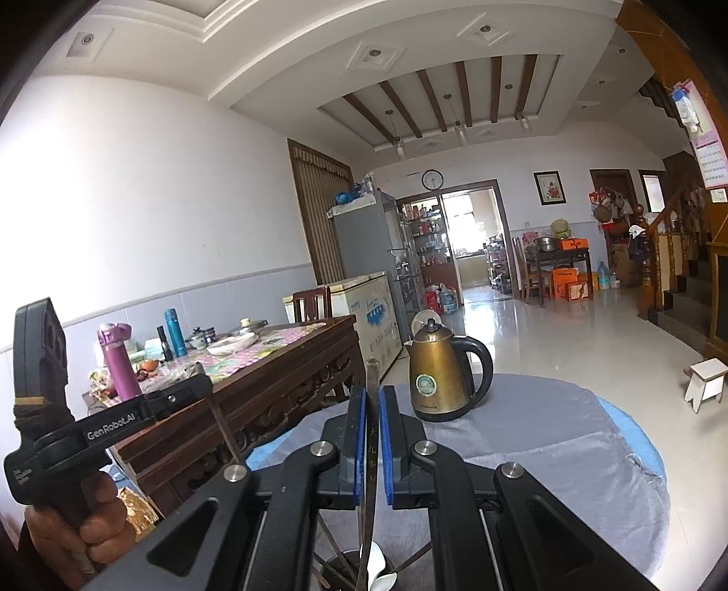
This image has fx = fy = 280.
Check if the spot at (580, 321) is closer to camera than the spot at (537, 223). Answer: Yep
Check if the spot at (540, 178) is closer to camera than the spot at (155, 191). Answer: Nope
Check if the spot at (224, 120) is closer to camera than the spot at (357, 548). Answer: Nope
depth of the spot at (337, 441)
Answer in a sentence. Answer: Relative to the camera, the spot at (337, 441) sits at a depth of 0.09 metres.
Judging from the image, how far is the spot at (537, 223) from the spot at (337, 441)? Answer in a sentence. Answer: The spot at (537, 223) and the spot at (337, 441) sit about 4.89 metres from each other.
